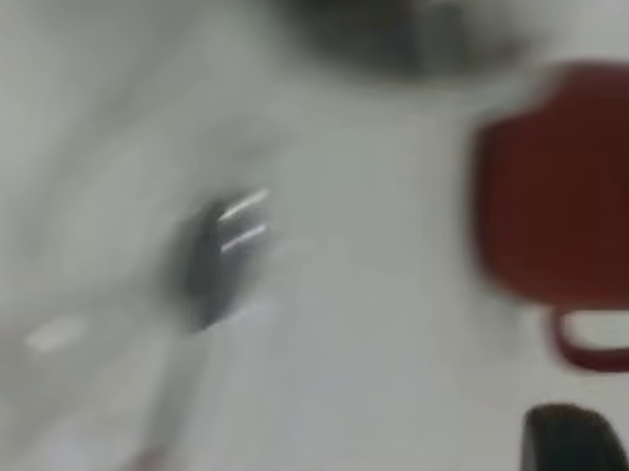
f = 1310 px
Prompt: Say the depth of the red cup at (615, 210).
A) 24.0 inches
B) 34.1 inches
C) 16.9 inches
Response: C

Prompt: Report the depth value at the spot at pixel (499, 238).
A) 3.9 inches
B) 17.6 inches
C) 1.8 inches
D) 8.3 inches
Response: B

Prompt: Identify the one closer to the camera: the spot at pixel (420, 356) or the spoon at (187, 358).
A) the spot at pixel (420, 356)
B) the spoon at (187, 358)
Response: B

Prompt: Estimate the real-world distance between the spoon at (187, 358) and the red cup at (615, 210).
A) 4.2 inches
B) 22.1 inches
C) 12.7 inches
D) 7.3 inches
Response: D

